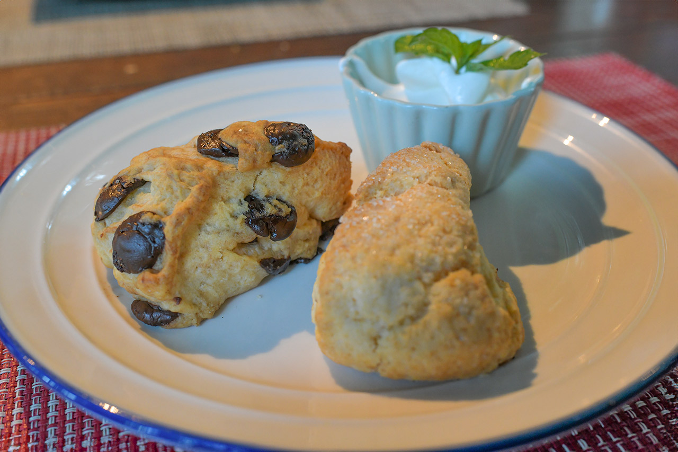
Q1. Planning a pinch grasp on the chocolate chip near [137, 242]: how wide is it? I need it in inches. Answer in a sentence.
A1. For the chocolate chip near [137, 242], the width is 0.7 in.

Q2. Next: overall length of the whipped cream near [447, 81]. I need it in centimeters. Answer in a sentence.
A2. In the real world, the longest dimension of the whipped cream near [447, 81] is about 6.5 cm.

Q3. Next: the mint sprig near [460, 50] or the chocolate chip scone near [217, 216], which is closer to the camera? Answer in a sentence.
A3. From the camera's viewpoint, the closer of the mint sprig near [460, 50] and the chocolate chip scone near [217, 216] is the chocolate chip scone.

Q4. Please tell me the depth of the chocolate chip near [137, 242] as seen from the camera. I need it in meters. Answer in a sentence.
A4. From where the picture was taken, the chocolate chip near [137, 242] is about 0.194 m away.

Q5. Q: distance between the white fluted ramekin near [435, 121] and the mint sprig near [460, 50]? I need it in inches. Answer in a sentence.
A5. The actual distance between the white fluted ramekin near [435, 121] and the mint sprig near [460, 50] is close to 1.1 in.

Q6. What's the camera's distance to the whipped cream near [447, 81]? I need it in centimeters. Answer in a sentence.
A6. From the viewpoint of this photo, the whipped cream near [447, 81] is 25.2 cm away.

